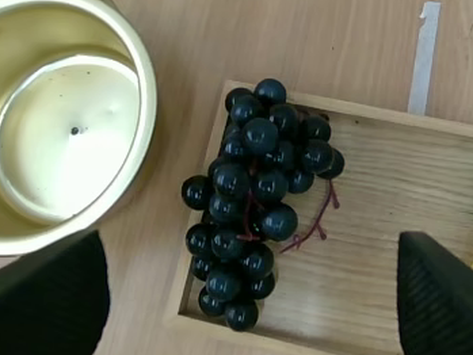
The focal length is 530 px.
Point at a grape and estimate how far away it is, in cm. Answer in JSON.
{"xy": [197, 189], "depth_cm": 31.6}
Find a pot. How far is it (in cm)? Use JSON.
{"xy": [23, 117], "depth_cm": 38.8}
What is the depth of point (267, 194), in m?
0.293
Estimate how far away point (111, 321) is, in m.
0.348
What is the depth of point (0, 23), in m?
0.342
